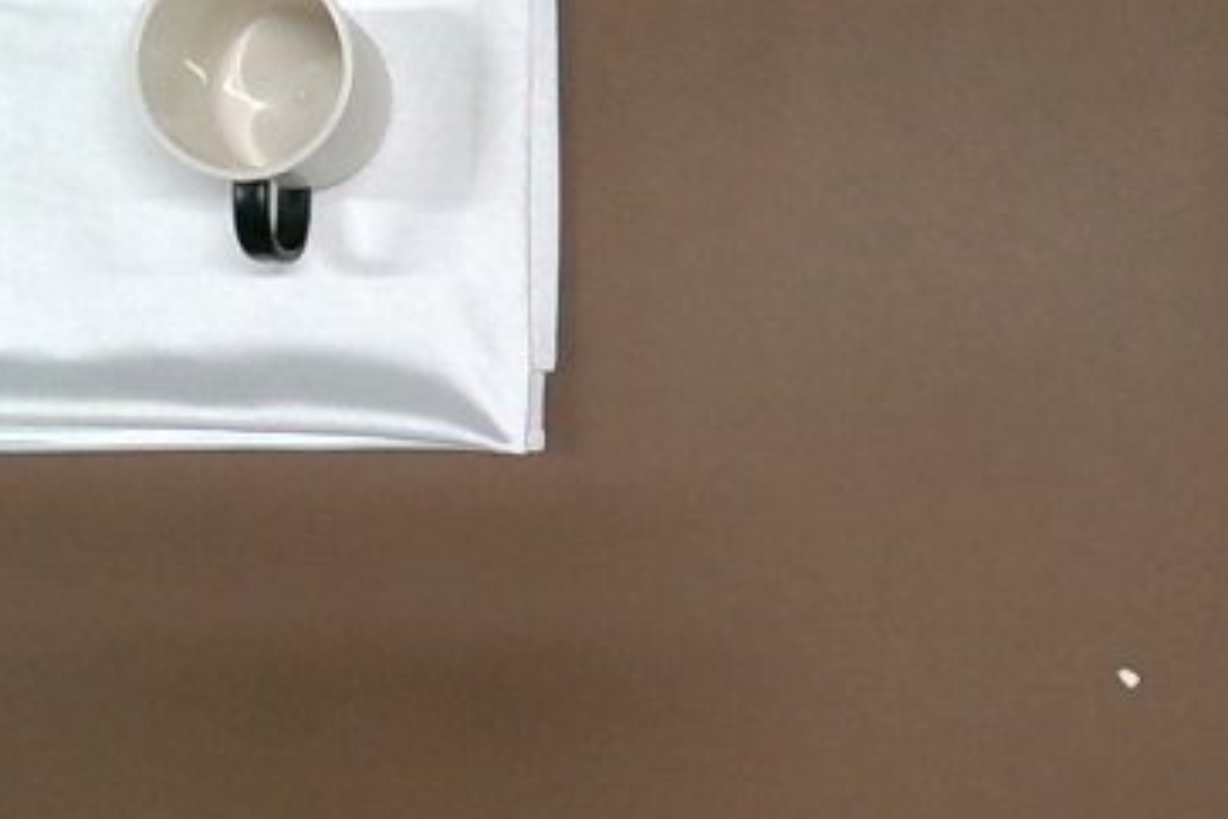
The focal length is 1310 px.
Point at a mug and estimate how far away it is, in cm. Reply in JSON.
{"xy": [265, 89], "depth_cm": 62.0}
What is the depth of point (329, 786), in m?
0.634
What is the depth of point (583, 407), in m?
0.623
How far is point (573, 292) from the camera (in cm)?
62.1
